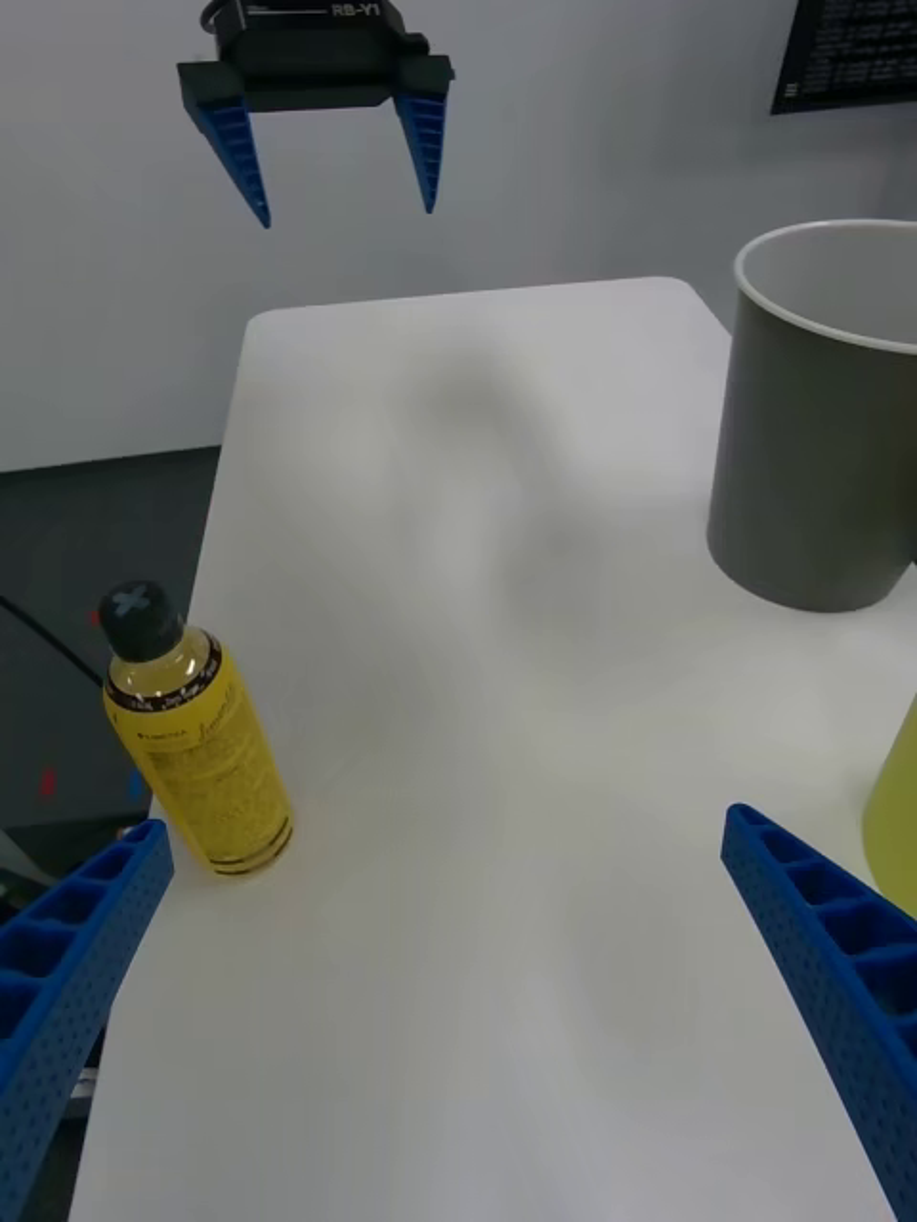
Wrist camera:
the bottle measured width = 61 millimeters
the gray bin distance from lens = 486 millimeters
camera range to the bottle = 356 millimeters
